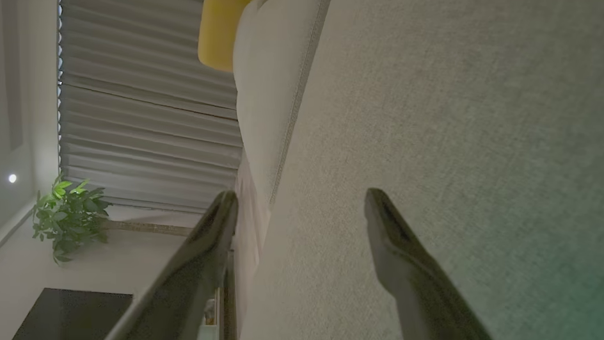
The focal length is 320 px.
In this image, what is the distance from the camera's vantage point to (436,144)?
15.8cm

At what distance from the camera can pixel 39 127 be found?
3.366 m

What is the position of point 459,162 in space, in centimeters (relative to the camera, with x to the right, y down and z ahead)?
(7.2, -0.3, 14.5)

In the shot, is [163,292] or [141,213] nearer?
[163,292]

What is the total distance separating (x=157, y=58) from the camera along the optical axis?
3.380 meters

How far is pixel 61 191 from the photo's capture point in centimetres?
306.0

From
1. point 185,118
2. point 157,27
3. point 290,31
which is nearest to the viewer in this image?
point 290,31

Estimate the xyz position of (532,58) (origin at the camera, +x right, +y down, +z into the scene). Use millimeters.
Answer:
(89, -43, 121)

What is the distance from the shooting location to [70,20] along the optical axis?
307.4 cm

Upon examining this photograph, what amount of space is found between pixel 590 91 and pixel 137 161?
4.225m

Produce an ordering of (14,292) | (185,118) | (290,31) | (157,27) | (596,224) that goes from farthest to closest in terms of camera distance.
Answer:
(185,118), (157,27), (14,292), (290,31), (596,224)

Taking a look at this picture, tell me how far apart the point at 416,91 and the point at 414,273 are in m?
0.126

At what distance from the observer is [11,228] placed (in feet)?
10.091

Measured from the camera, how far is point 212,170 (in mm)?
4002

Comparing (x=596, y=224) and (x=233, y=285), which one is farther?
(x=233, y=285)

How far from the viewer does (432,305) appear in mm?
70

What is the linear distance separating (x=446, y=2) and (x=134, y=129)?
13.197ft

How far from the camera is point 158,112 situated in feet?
11.819

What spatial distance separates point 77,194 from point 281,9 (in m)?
3.275

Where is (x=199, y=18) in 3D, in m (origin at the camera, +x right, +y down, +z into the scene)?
(-1.073, -1.587, 3.305)

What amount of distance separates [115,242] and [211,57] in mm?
2257

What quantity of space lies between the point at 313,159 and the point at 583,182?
214mm

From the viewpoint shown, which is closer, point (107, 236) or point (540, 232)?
point (540, 232)
